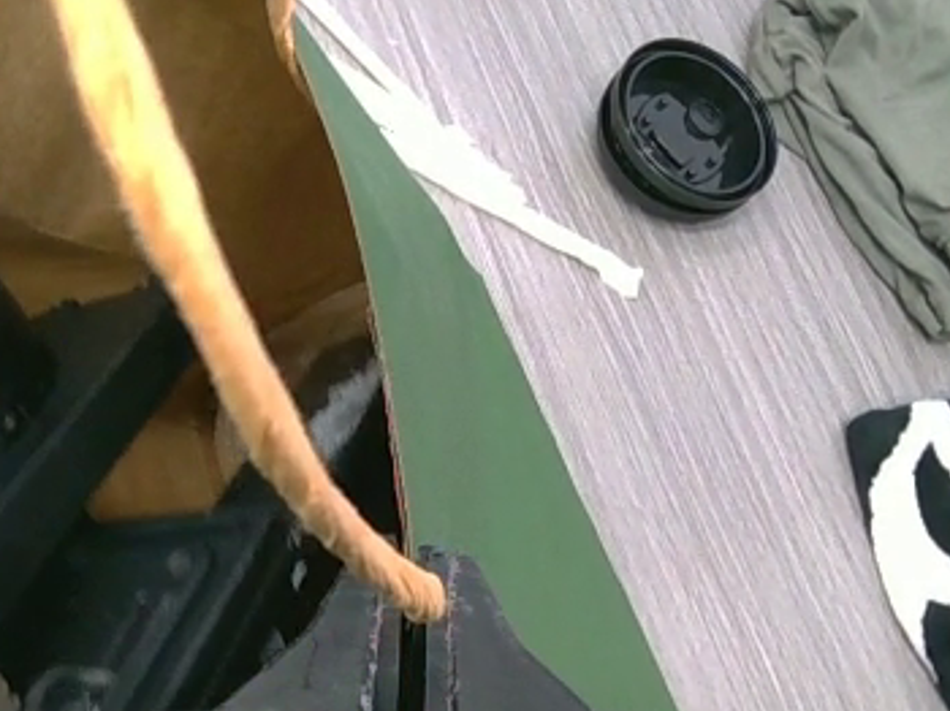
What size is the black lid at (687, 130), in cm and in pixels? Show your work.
True span: about 8.8 cm
Endpoints: (632, 57), (741, 203)
Span in pixels = sqrt((741 - 632)^2 + (203 - 57)^2) = 182 px
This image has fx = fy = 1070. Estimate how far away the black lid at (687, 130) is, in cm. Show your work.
Depth = focal length * true span / span in pixels = 1070 * 8.8 / 182 = 51.7 cm
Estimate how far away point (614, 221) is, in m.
0.517
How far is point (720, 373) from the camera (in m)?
0.501
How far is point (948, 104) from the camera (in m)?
0.573
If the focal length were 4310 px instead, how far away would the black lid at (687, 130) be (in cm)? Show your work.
Depth = focal length * true span / span in pixels = 4310 * 8.8 / 182 = 208.4 cm
